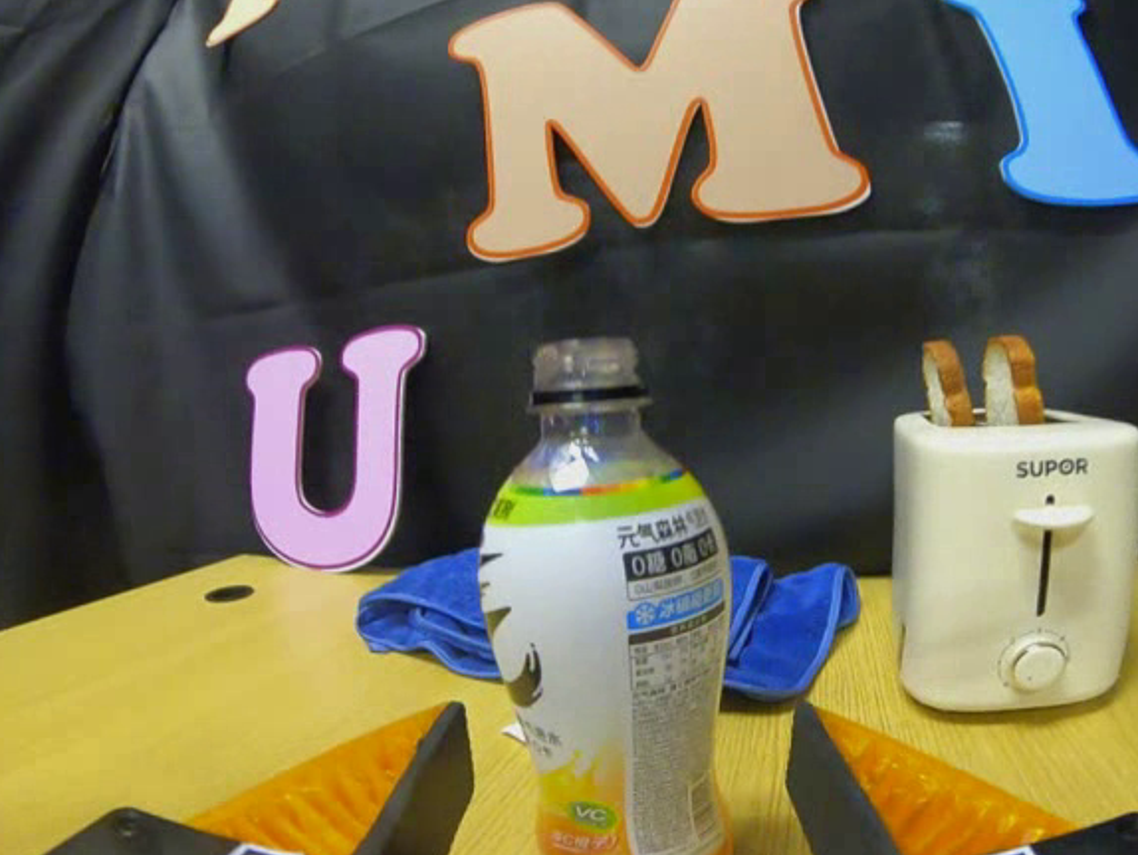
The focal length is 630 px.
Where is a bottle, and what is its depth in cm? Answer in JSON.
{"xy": [607, 588], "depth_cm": 12.0}
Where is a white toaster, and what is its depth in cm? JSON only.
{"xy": [1012, 492], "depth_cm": 23.7}
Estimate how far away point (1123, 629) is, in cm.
23.2
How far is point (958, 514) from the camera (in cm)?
25.2
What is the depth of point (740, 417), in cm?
52.4
